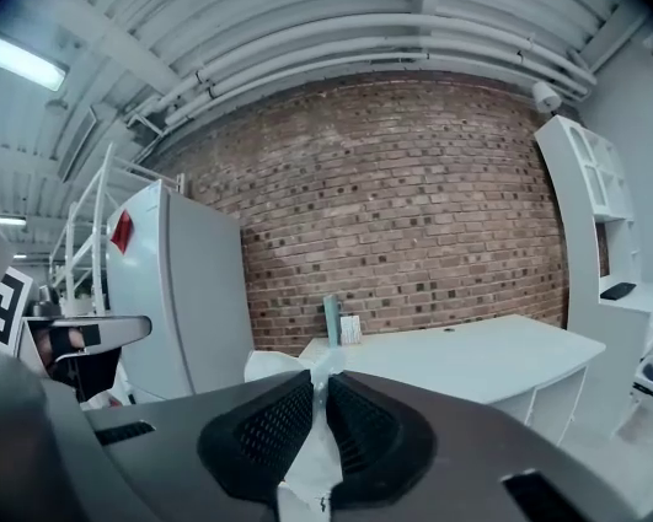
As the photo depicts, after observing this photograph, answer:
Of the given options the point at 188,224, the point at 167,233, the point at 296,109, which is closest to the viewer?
the point at 167,233

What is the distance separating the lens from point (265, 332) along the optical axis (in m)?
1.033

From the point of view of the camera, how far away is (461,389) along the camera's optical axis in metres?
0.361

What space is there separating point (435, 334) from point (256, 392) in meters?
0.937

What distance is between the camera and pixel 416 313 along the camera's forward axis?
897 millimetres

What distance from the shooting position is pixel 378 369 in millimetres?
571

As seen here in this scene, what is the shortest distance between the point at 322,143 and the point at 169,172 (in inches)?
51.88

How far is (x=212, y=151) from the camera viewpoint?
115.8 cm

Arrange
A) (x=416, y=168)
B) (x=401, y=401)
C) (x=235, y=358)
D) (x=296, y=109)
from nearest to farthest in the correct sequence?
(x=401, y=401) < (x=235, y=358) < (x=416, y=168) < (x=296, y=109)

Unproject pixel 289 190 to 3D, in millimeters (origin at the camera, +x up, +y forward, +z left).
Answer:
(410, 1045, 213)

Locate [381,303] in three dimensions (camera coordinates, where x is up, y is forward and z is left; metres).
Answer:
(-0.224, 0.933, -0.291)

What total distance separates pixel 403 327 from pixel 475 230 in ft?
2.195

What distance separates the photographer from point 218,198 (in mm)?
1128

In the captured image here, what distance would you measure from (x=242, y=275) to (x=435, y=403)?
1.075 metres

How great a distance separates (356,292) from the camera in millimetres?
959

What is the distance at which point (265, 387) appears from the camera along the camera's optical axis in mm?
75

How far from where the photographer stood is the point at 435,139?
918 mm

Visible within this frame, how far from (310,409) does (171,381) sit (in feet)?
2.500

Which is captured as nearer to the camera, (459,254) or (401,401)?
(401,401)

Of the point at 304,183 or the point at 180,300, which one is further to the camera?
the point at 304,183

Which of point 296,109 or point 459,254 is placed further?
point 296,109

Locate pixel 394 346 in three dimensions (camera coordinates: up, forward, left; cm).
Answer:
(-37.0, 72.7, -29.5)

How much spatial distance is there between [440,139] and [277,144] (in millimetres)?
998
